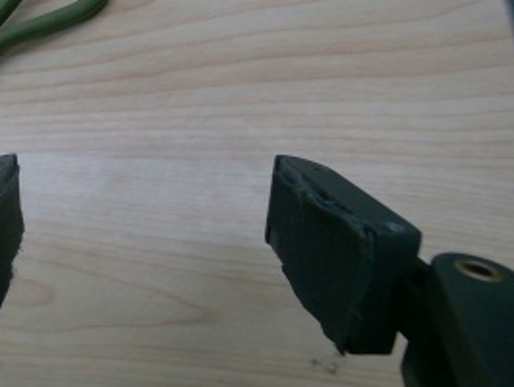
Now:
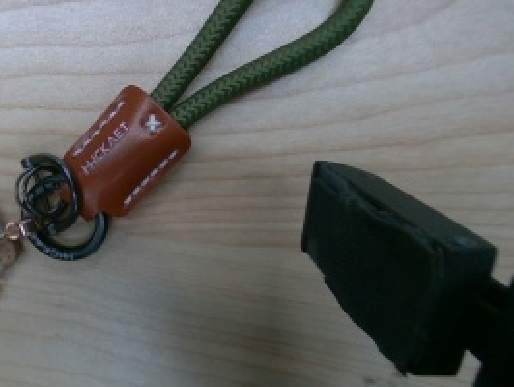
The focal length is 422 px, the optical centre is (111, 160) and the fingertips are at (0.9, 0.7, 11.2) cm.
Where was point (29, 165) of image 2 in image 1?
out of view
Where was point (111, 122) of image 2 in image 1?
out of view
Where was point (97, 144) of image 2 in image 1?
out of view
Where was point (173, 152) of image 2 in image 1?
out of view
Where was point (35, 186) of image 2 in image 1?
out of view
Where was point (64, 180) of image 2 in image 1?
out of view
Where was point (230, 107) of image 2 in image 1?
[21, 55]
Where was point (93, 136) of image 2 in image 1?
out of view
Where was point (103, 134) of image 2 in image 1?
out of view
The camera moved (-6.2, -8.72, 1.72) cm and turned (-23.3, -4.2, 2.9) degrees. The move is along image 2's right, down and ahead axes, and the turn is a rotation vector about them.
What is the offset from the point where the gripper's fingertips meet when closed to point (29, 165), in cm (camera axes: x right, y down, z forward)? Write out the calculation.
In image 1: out of view, so can't triangulate
Depth by eye ≈ 12.7 cm
Right of the camera = (x - centre x) * depth / focal length = (29 - 111) * 12.7 / 422 = -2.5 cm
Down from the camera = (y - centre y) * depth / focal length = (165 - 160) * 12.7 / 422 = 0.2 cm
Offset = (right, down, depth) - fingertips = (-2.5, 0.2, 12.7) - (0.9, 0.7, 11.2) = (-3.4, -0.5, 1.5) cm
Between the fingers? no
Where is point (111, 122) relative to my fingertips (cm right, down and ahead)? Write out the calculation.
In image 1: out of view, so can't triangulate
Depth by eye ≈ 11.8 cm
Right of the camera = (x - centre x) * depth / focal length = (111 - 111) * 11.8 / 422 = 0.0 cm
Down from the camera = (y - centre y) * depth / focal length = (122 - 160) * 11.8 / 422 = -1.1 cm
Offset = (right, down, depth) - fingertips = (0.0, -1.1, 11.8) - (0.9, 0.7, 11.2) = (-0.9, -1.8, 0.6) cm
Between the fingers? maybe
